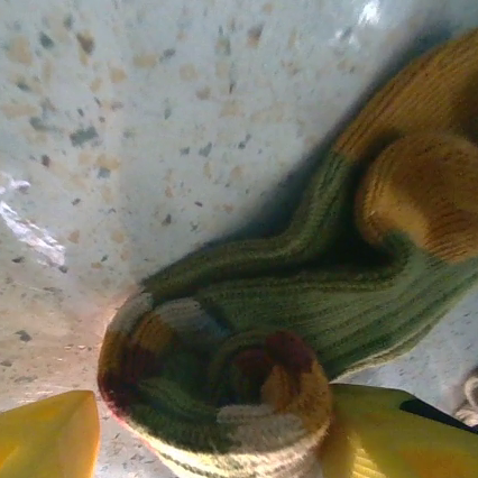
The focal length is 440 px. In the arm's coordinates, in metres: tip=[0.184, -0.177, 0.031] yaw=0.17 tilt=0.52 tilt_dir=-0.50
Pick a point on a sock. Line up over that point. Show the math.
Sock: pixel (433, 193)
Where the gripper would land: (170, 336)
Offset right in the image ~ 0.052 m
Offset up in the image ~ 0.038 m
Image right, in the arm's axes = (cos(yaw), sin(yaw)) = (cos(0.17), sin(0.17)) = (0.986, 0.169)
Image up, in the arm's axes = (-sin(yaw), cos(yaw)) = (-0.169, 0.986)
Move = offset right * image right + offset up * image up = 0.052 * (0.986, 0.169) + 0.038 * (-0.169, 0.986) = (0.045, 0.046) m
Goal = tip + move = (0.184, -0.177) + (0.045, 0.046) = (0.229, -0.131) m
Length of the move = sqrt(0.045**2 + 0.046**2) = 0.064 m
Lined up already (within 0.02 m)? 0.064 >= 0.02, so no
